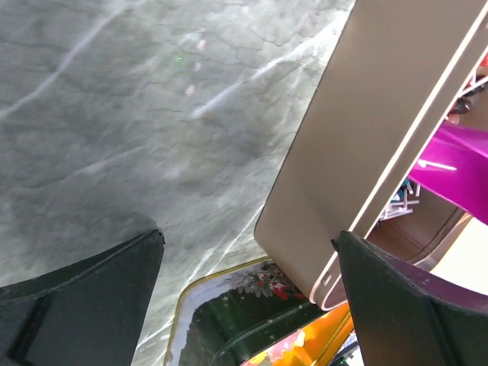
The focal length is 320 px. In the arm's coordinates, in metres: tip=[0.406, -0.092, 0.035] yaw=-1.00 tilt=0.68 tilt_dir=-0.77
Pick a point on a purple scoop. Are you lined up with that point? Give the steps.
Purple scoop: at (463, 163)
Spot straight below the gripper: (217, 205)
Error right in the image: about 0.139 m
Error up in the image: about -0.001 m
Image right, in the arm's axes = (cos(yaw), sin(yaw)) = (cos(-1.00), sin(-1.00)) = (0.540, -0.841)
Image up, in the arm's axes = (-sin(yaw), cos(yaw)) = (0.841, 0.540)
Move = error right * image right + error up * image up = 0.139 * (0.540, -0.841) + (-0.001) * (0.841, 0.540) = (0.074, -0.117) m
Target = tip + move = (0.406, -0.092) + (0.074, -0.117) = (0.480, -0.209) m
Distance to move = sqrt(0.074^2 + (-0.117)^2) = 0.138 m
Lined up (within 0.02 m)? 0.138 >= 0.02, so no
